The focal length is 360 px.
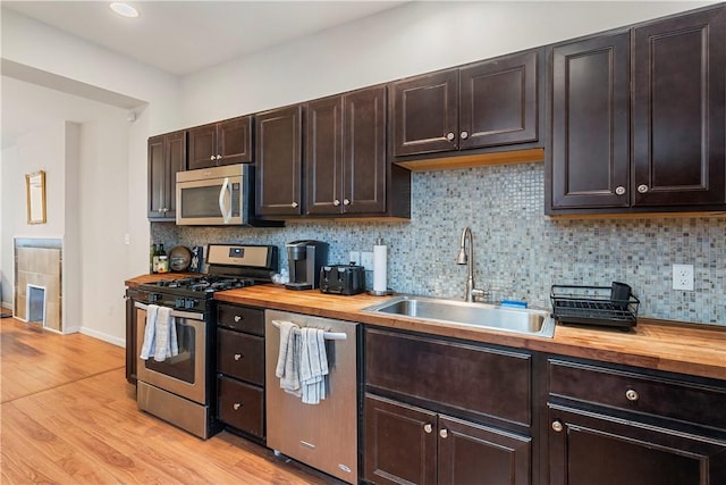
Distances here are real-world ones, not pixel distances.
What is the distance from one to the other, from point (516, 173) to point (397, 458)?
1630mm

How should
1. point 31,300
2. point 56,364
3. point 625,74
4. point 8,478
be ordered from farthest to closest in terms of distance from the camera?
point 31,300
point 56,364
point 8,478
point 625,74

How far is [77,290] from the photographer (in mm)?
4848

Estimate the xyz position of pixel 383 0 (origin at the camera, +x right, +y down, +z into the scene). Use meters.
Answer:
(0.14, -1.61, 2.39)

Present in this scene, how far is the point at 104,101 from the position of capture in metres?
3.34

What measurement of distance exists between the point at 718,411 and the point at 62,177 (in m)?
6.41

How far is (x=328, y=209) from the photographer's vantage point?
2.36m

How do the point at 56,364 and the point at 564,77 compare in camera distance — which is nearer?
the point at 564,77

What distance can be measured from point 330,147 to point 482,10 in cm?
122

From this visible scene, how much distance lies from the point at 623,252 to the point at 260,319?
200 centimetres

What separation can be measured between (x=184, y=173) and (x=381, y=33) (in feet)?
6.36

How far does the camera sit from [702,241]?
1.65 metres

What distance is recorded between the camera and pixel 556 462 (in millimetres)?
1387

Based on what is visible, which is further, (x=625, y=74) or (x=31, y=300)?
(x=31, y=300)

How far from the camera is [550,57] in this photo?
1.66 m

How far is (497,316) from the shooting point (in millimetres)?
1979

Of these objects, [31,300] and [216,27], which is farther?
[31,300]

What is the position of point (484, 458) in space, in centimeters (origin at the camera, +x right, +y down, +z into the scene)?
(52, 91, 152)

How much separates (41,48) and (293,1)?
193cm

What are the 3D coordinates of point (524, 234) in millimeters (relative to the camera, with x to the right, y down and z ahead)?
(913, -45, 2031)

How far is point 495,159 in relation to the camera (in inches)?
79.3

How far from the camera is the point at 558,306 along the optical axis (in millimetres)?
1691

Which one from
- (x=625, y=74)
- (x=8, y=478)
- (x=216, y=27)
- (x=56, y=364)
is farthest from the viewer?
(x=56, y=364)
